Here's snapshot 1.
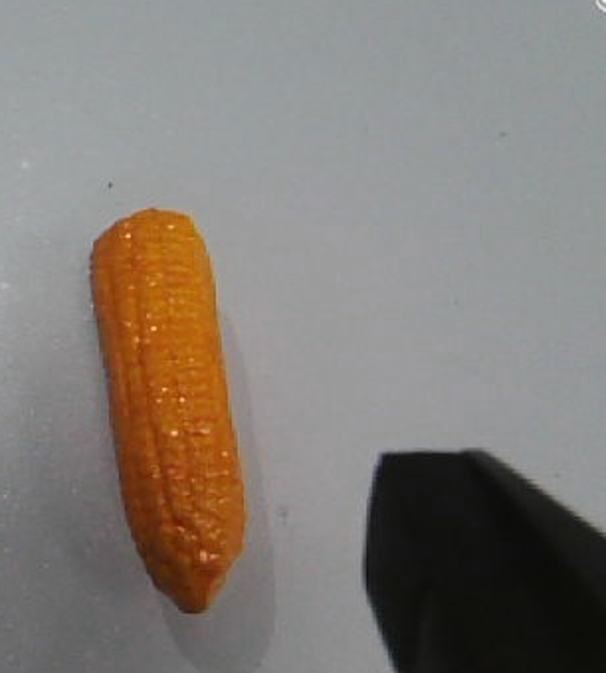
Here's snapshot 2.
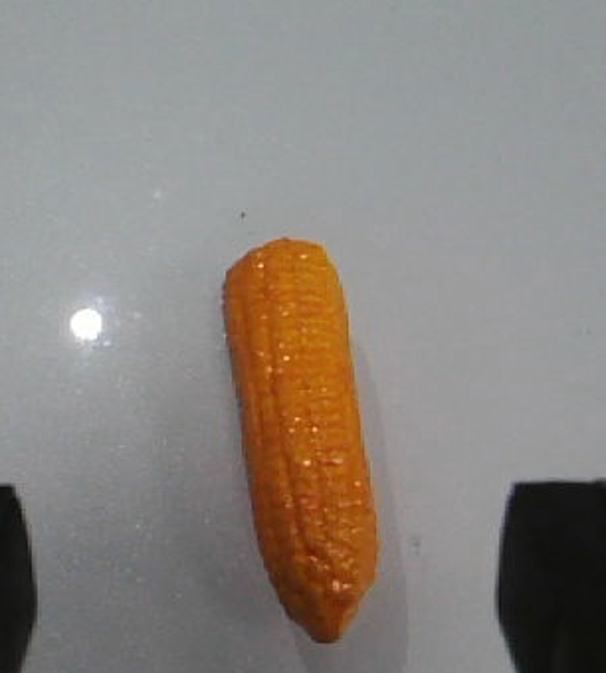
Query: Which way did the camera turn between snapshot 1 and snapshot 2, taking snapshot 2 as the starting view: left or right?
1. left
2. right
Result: 2. right
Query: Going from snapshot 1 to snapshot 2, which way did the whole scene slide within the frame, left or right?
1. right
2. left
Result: 1. right
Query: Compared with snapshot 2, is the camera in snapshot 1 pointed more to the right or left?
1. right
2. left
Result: 1. right
